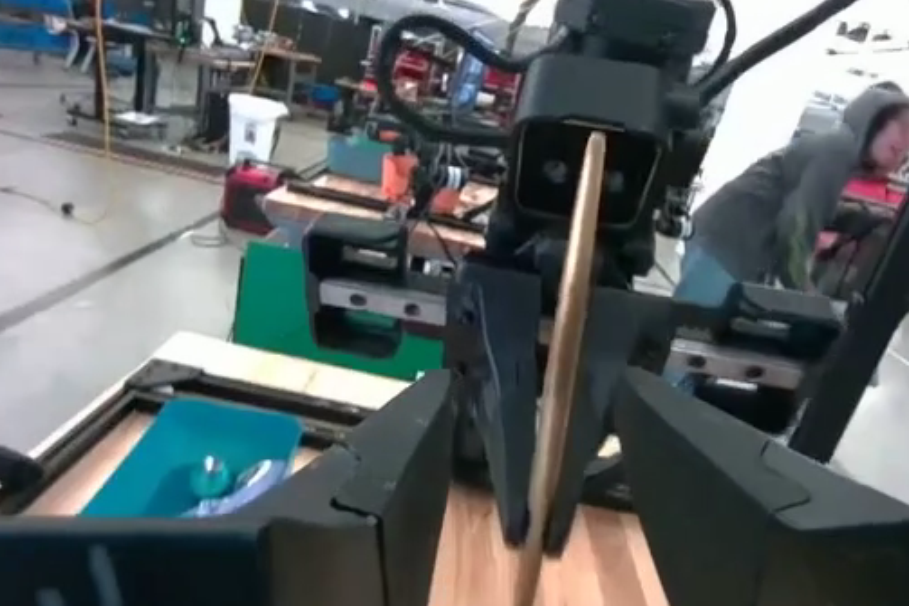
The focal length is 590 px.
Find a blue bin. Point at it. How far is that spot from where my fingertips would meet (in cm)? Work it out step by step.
Where the fingertips would meet: at (540, 396), depth ≈ 11.0 cm
Blue bin: at (203, 427), depth ≈ 56.2 cm
Forward = object depth - fingertip depth = 56.2 - 11.0 = 45.2 cm
Right of the fingertips ≈ -28.3 cm
Down from the fingertips ≈ 11.0 cm
Total distance = sqrt(forward^2 + right^2 + down^2) = sqrt(45.2^2 + (-28.3)^2 + 11.0^2) = 54.5 cm
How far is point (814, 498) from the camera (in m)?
0.060
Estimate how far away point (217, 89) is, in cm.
515.6
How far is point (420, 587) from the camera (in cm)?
7.8
